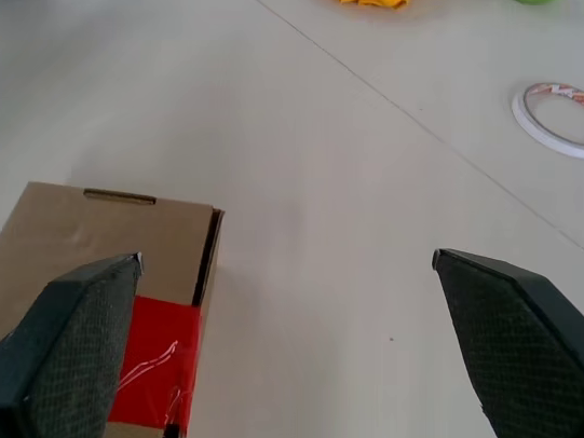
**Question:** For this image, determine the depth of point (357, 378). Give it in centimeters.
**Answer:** 22.3 centimeters

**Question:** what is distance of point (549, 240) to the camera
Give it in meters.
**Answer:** 0.306 meters

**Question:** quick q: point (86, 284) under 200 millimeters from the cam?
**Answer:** Yep

